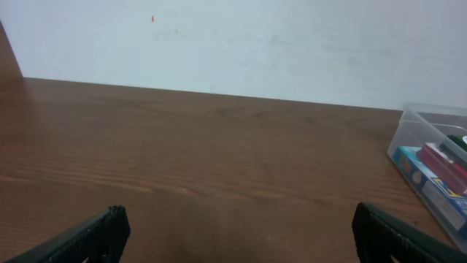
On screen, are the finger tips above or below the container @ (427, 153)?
Below.
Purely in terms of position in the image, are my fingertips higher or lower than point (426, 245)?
Higher.
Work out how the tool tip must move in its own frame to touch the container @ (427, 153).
Right 29.2 cm, down 11.5 cm and forward 23.6 cm.
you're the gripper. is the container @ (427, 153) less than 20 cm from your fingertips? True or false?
False.
